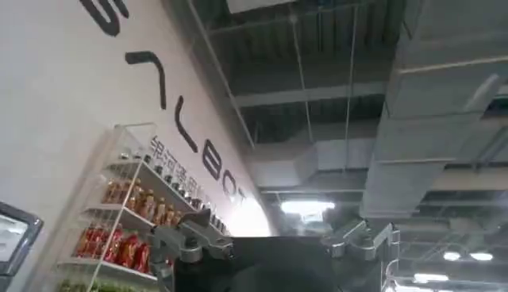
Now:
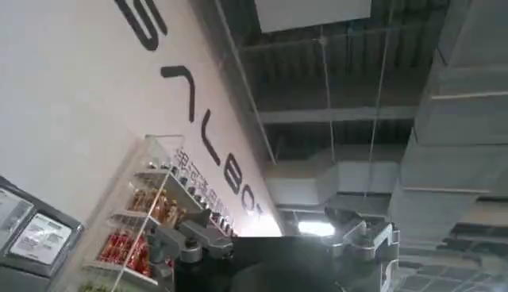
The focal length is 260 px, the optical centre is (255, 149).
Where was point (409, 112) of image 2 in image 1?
[381, 87]
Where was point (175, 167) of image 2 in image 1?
[148, 156]
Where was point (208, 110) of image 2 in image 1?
[180, 96]
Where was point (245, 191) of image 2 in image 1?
[226, 176]
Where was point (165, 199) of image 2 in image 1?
[140, 189]
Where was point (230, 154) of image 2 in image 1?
[207, 140]
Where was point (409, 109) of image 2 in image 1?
[380, 85]
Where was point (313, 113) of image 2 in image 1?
[287, 94]
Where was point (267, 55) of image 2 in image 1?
[239, 37]
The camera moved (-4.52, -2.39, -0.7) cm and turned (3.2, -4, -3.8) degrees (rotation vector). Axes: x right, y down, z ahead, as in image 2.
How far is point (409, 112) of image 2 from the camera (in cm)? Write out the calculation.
Same point in image 1: (381, 87)
Lens distortion: small
Without the rotation = (381, 87) rotated by (-3.2, 4, 3.8) degrees = (406, 109)
Shift in x = 406 - 409 = -3 px, too small to triangulate
Depth: about 266.8 cm
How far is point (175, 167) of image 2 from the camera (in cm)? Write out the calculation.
Same point in image 1: (148, 156)
Lens distortion: small
Without the rotation = (148, 156) rotated by (-3.2, 4, 3.8) degrees = (168, 164)
Shift in x = 168 - 175 = -7 px, too small to triangulate
Depth: about 170.9 cm
